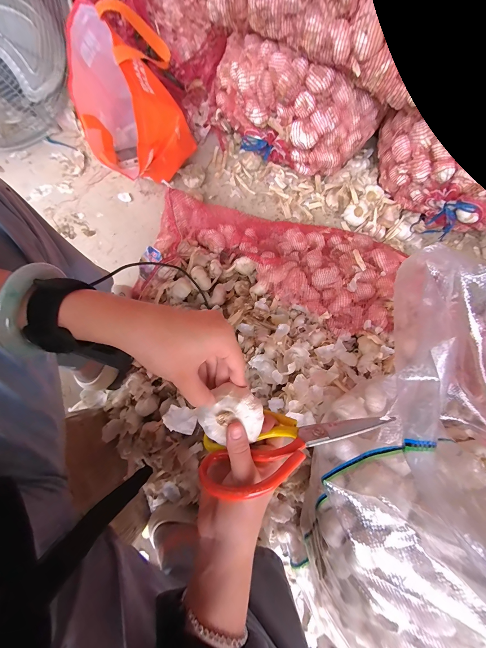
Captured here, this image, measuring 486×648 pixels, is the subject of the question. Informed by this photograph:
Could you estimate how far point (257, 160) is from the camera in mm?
697

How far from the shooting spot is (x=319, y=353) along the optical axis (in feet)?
1.57

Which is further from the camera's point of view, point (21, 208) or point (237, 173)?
point (237, 173)

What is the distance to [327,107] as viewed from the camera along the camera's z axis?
51.9 cm

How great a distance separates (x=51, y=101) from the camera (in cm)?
69.4

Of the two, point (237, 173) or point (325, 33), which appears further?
point (237, 173)

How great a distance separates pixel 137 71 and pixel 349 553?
2.791ft

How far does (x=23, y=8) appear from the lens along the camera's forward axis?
1.862ft

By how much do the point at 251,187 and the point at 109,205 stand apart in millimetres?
395

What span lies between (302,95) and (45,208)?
70.3 centimetres

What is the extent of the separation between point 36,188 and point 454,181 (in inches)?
40.38

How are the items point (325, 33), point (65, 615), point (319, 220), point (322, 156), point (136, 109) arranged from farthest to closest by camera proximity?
point (319, 220), point (322, 156), point (136, 109), point (325, 33), point (65, 615)

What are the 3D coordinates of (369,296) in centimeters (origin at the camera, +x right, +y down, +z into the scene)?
(27.0, -6.0, 54.8)

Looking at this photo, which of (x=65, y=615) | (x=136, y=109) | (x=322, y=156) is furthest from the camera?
(x=322, y=156)

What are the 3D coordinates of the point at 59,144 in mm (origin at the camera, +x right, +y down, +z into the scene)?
(-528, -516, 736)

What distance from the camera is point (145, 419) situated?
1.848 feet

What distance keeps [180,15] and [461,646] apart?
120.9 centimetres

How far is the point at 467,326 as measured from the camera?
1.004ft

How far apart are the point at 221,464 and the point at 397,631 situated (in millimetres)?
285

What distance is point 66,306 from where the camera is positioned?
0.19m

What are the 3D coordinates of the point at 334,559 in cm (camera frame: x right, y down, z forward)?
(12.1, 31.2, 34.0)

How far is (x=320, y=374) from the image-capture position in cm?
46.3

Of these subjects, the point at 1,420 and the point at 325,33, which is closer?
the point at 1,420
